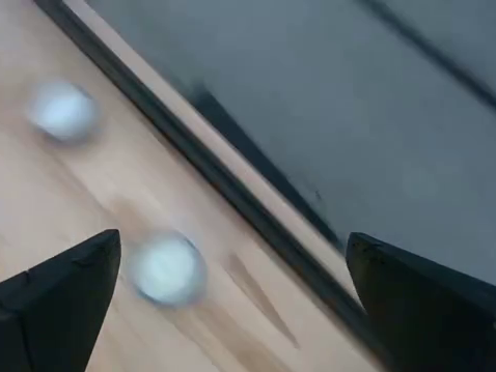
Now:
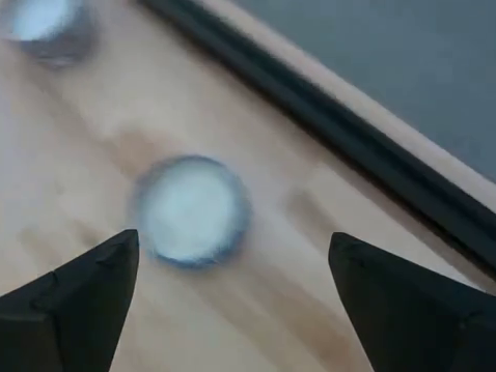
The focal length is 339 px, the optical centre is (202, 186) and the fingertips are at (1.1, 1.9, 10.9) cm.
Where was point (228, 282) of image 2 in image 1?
[191, 317]
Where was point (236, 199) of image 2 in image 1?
[196, 263]
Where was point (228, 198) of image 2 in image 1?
[192, 261]
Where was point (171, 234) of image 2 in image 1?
[155, 283]
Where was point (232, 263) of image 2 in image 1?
[193, 304]
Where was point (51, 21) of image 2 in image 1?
[69, 117]
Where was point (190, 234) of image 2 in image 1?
[165, 282]
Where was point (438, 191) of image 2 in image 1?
[310, 263]
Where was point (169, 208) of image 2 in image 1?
[153, 265]
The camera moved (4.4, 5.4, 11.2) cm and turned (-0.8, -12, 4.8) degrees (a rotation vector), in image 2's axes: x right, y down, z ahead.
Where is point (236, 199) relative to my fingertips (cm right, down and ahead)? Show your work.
Same point in image 1: (196, 263)
Lens distortion: small
Without the rotation = (196, 263) rotated by (0.8, 12, -4.8) degrees = (274, 257)
Shift in y = 257 - 199 = 58 px
Pixels from centre = 257 - 186 = 71 px
Depth = (focal length * move down - pixels from centre * move ahead) / shift = (339 * 5.4 - 71 * 11.2) / 58 = (1830.6 - 795.2) / 58 = 1035.4 / 58 = 17.9 cm
Right of the camera = (x - centre x) * depth / focal length = (236 - 202) * 17.9 / 339 = 1.8 cm
Down from the camera = (y - centre y) * depth / focal length = (199 - 186) * 17.9 / 339 = 0.7 cm
From the fingertips = (right, down, depth) - fingertips = (1.8, 0.7, 17.9) - (1.1, 1.9, 10.9) = (0.7, -1.2, 7.0) cm
Between the fingers? no
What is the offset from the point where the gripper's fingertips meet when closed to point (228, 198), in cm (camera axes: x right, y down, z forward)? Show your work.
Same point in image 1: (192, 261)
Lens distortion: small
Without the rotation = (192, 261) rotated by (0.8, 12, -4.8) degrees = (270, 255)
Shift in y = 255 - 198 = 57 px
Pixels from centre = 255 - 186 = 69 px
Depth = (focal length * move down - pixels from centre * move ahead) / shift = (339 * 5.4 - 69 * 11.2) / 57 = (1830.6 - 772.8) / 57 = 1057.8 / 57 = 18.6 cm
Right of the camera = (x - centre x) * depth / focal length = (228 - 202) * 18.6 / 339 = 1.4 cm
Down from the camera = (y - centre y) * depth / focal length = (198 - 186) * 18.6 / 339 = 0.7 cm
From the fingertips = (right, down, depth) - fingertips = (1.4, 0.7, 18.6) - (1.1, 1.9, 10.9) = (0.3, -1.2, 7.7) cm
Between the fingers? no
